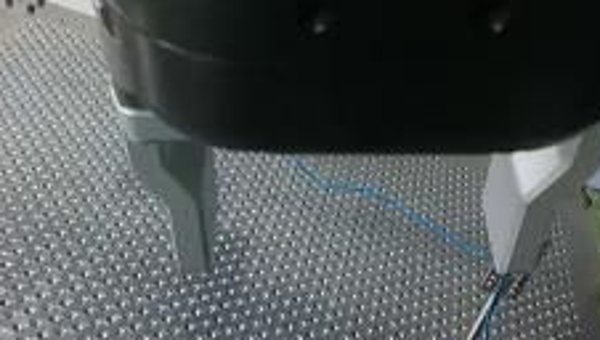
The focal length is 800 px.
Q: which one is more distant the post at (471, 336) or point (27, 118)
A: Given the post at (471, 336) and point (27, 118), the farther one from the lens is point (27, 118).
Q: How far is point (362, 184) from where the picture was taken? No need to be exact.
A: The distance between the lens and point (362, 184) is 936mm.
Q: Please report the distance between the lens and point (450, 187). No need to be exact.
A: The range from the camera to point (450, 187) is 991mm.
